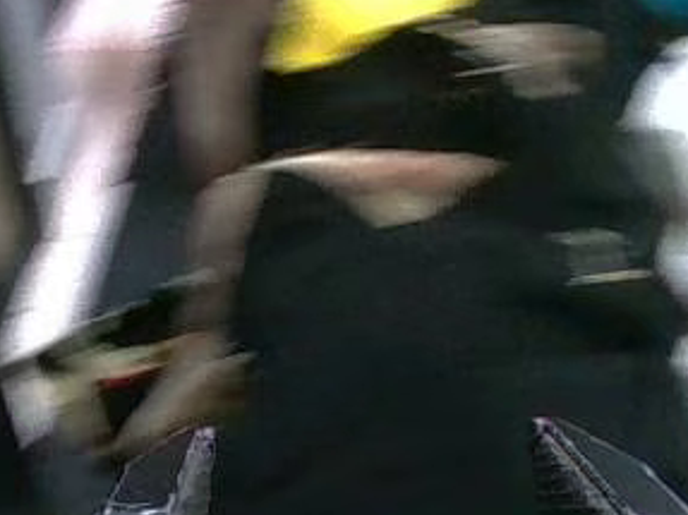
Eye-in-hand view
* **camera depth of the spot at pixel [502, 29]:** 0.253 m
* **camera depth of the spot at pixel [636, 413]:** 0.192 m
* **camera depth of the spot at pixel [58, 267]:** 1.011 m
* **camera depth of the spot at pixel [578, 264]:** 0.210 m
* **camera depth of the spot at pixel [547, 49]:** 0.244 m
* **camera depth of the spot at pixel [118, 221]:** 1.067 m
